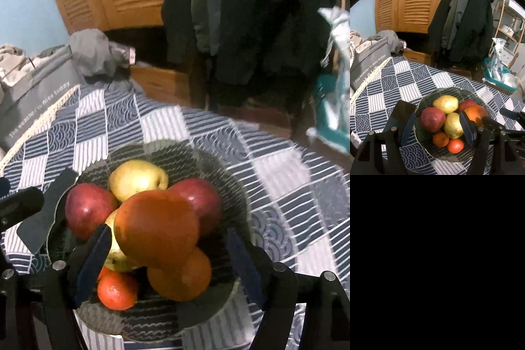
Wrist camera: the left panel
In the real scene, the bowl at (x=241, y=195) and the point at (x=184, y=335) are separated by 16.2 centimeters, point to point.
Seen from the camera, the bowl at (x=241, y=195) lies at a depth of 18.9 centimeters.
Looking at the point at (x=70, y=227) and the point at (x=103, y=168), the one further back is the point at (x=103, y=168).
